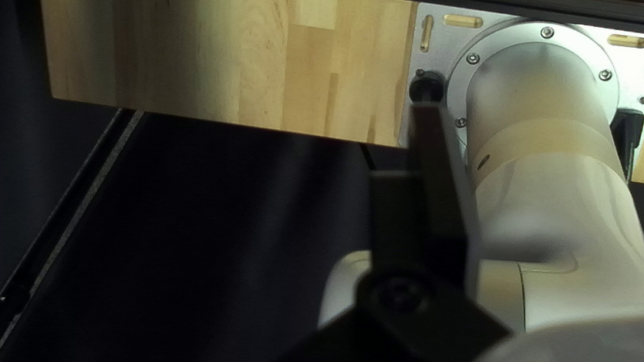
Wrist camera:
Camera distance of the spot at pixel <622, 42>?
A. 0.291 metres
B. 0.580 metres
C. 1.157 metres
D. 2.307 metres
B.
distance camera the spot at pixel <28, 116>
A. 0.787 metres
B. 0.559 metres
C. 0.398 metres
A.
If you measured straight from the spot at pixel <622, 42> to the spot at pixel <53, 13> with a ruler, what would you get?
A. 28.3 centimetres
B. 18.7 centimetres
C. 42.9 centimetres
C.
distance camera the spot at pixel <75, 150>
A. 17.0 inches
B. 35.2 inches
B.
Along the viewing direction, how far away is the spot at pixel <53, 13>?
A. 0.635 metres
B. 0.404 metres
A.
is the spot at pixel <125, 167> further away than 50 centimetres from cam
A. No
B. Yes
B.
